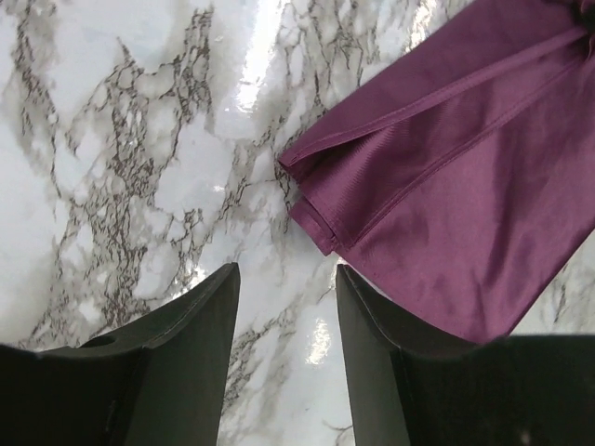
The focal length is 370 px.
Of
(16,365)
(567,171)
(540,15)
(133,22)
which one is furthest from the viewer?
(567,171)

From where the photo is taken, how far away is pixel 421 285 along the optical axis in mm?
259

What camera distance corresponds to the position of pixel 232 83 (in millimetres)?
225

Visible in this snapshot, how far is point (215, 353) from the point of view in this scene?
108mm

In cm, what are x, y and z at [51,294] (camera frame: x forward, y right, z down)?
(22.5, -15.5, 4.2)

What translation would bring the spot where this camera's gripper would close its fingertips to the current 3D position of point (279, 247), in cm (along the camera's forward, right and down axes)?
(9.4, -0.7, -0.5)

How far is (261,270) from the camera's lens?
0.243 metres

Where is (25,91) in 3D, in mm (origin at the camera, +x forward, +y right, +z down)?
(209, -159, -79)

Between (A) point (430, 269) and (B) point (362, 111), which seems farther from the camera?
(A) point (430, 269)

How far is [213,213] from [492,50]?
209 millimetres

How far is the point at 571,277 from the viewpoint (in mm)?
280

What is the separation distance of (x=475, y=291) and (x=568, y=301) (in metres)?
0.084

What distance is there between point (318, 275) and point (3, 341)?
20.7 centimetres

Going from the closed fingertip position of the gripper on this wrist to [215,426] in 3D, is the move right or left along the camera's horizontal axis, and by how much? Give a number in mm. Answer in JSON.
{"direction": "left", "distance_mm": 19}

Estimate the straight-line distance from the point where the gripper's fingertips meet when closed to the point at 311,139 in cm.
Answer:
9.7

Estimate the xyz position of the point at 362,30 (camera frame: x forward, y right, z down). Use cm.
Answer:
(23.2, 4.0, -12.7)

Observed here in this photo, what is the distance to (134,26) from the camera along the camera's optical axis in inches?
8.36

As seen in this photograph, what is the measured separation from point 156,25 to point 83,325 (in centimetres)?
19.1

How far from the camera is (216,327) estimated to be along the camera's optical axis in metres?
0.109

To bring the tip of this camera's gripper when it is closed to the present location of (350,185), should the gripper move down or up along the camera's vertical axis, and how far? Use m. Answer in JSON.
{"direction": "up", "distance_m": 0.044}

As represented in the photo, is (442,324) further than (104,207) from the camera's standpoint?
Yes

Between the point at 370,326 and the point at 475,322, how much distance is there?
0.224m

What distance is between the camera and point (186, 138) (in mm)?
225

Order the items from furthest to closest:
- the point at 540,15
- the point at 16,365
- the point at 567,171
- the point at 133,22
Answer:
the point at 567,171, the point at 540,15, the point at 133,22, the point at 16,365

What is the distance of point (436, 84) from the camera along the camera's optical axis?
0.759ft

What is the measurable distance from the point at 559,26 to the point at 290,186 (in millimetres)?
205

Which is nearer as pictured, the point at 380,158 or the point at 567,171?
the point at 380,158
